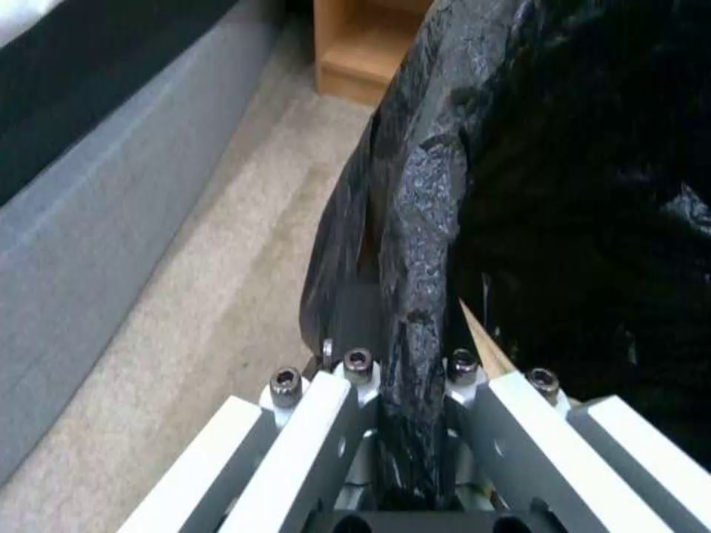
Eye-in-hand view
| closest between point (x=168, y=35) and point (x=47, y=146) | point (x=47, y=146) |
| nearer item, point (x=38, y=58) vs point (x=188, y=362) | point (x=38, y=58) |
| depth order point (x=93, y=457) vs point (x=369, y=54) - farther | point (x=369, y=54) |
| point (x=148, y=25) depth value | 0.50 m |
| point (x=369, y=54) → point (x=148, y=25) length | 0.50 m |
